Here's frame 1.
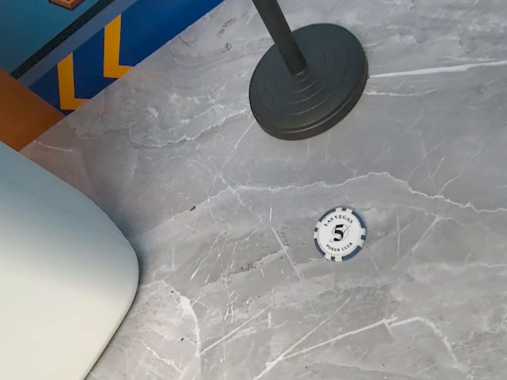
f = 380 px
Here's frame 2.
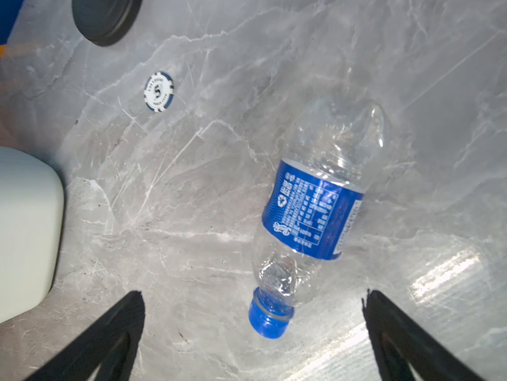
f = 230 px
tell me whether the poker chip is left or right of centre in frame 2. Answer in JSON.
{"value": "left"}
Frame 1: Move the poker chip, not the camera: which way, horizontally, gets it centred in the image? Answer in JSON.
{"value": "left"}
